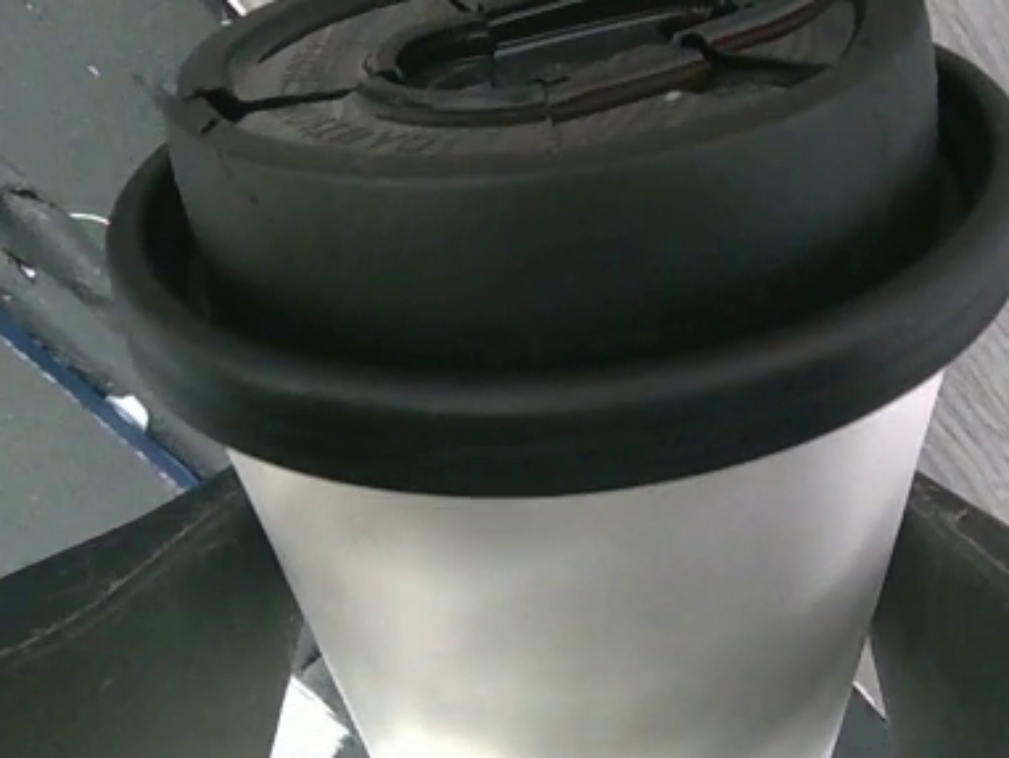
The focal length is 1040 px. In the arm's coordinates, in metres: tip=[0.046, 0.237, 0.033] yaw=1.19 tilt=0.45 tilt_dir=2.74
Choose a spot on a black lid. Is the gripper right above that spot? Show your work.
Black lid: pixel (635, 220)
Where the gripper would land: (581, 482)
Gap right in the image ≈ 0.004 m
Gap up in the image ≈ 0.058 m
Image right, in the arm's axes = (cos(yaw), sin(yaw)) = (cos(1.19), sin(1.19)) = (0.372, 0.928)
Image up, in the arm's axes = (-sin(yaw), cos(yaw)) = (-0.928, 0.372)
Move = gap right × image right + gap up × image up = 0.004 × (0.372, 0.928) + 0.058 × (-0.928, 0.372) = (-0.052, 0.025) m
Goal = tip + move = (0.046, 0.237) + (-0.052, 0.025) = (-0.006, 0.262) m
Distance to move = √((-0.052)² + 0.025²) = 0.058 m
Lined up (within 0.02 m)? 0.058 ≥ 0.02, so no
